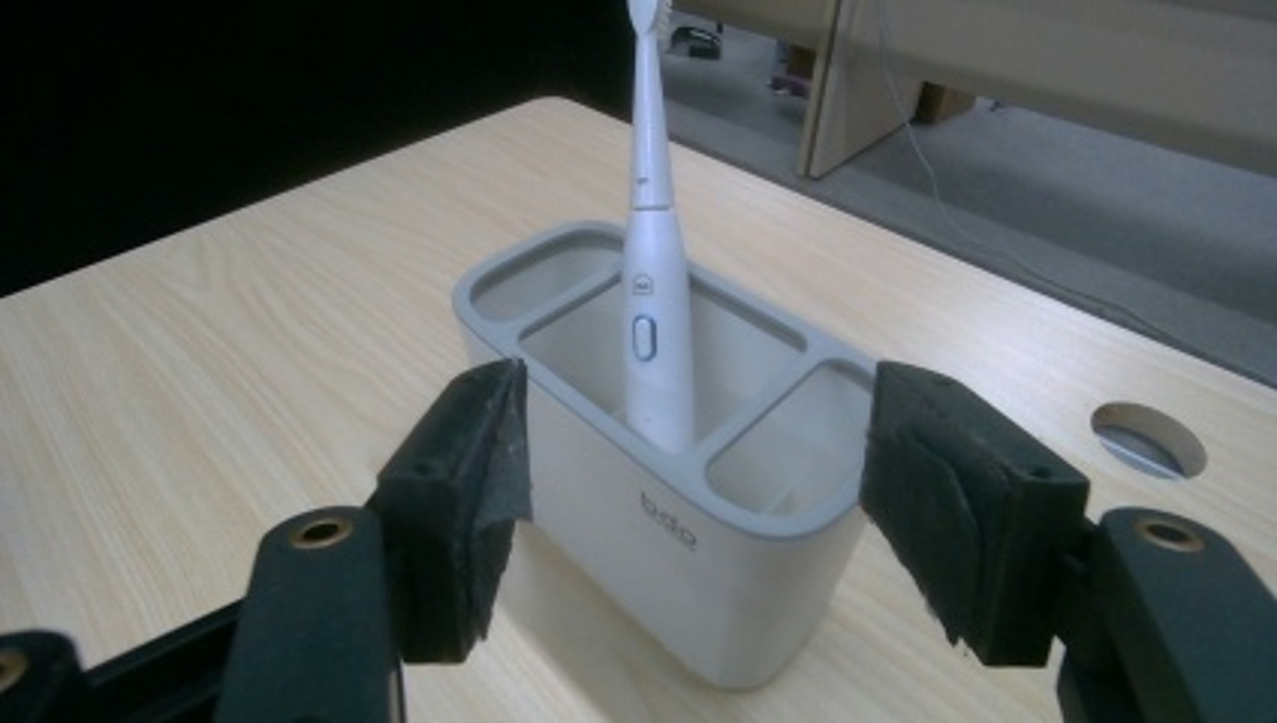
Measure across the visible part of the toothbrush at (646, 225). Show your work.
Physical size ≈ 1.7 cm
Opposite edges: (628, 227), (679, 224)
Size in pixels = √((679 - 628)² + (227 - 224)²) = 51 px
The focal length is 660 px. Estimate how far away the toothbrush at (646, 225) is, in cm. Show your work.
Distance from the camera = focal length × physical size / size in pixels = 660 × 1.7 / 51 = 22.0 cm
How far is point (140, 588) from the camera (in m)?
0.27
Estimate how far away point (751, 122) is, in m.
2.14
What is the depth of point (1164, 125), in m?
1.28
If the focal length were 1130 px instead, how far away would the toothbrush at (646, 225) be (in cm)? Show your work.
Distance from the camera = focal length × physical size / size in pixels = 1130 × 1.7 / 51 = 37.7 cm
